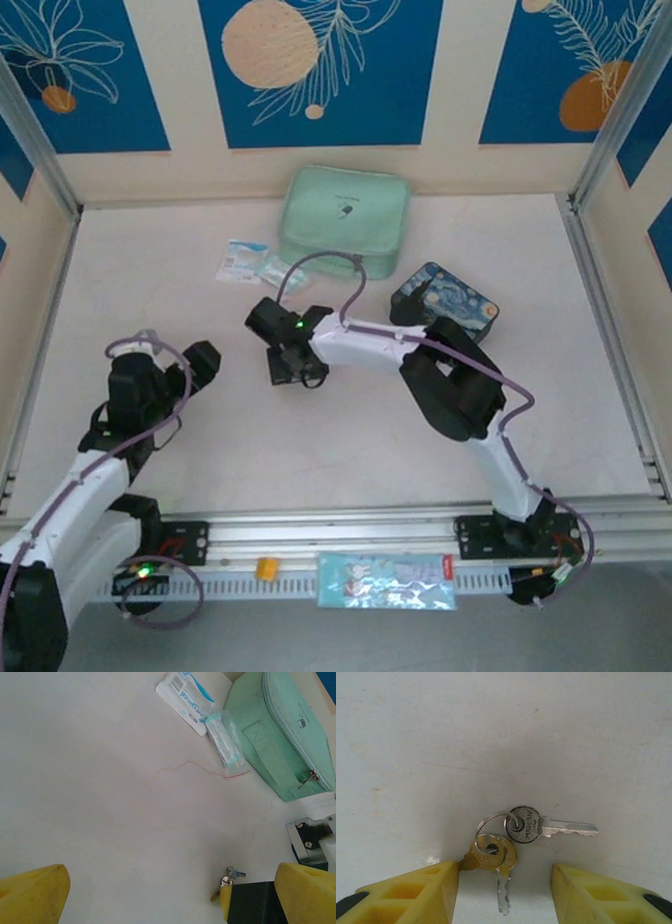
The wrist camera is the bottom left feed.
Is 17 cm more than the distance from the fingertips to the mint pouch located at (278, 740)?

No.

